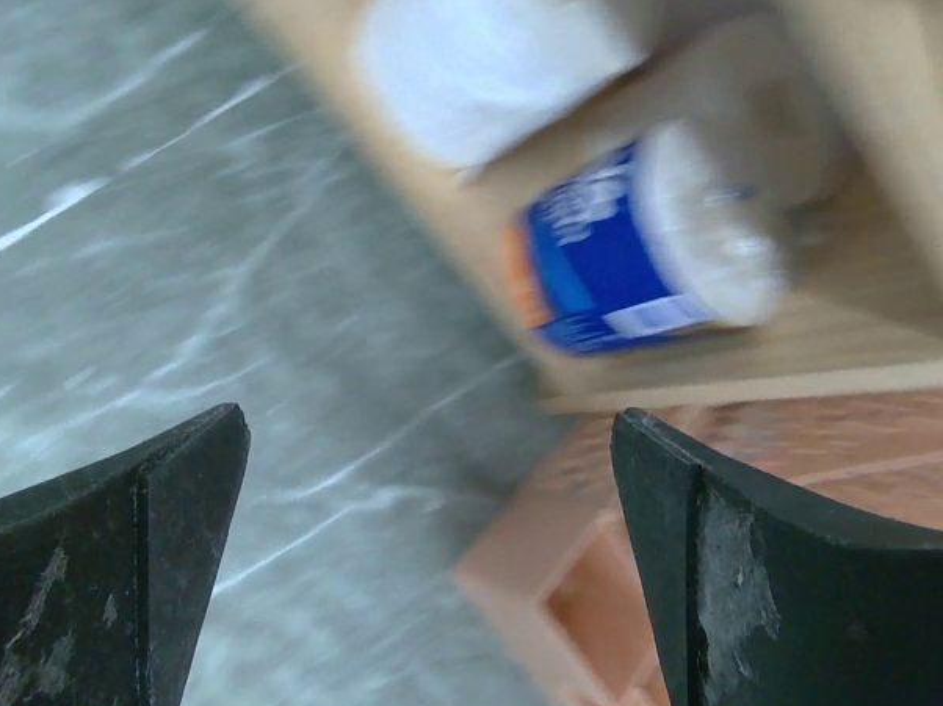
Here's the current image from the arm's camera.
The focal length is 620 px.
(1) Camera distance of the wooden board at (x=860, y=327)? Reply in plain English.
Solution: About 25.1 cm.
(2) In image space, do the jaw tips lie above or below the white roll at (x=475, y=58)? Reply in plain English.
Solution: In the frame, the jaw tips are below the white roll at (x=475, y=58).
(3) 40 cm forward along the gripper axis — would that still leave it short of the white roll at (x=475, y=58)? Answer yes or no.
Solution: No
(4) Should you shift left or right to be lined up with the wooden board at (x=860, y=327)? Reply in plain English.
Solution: The wooden board at (x=860, y=327)? right.
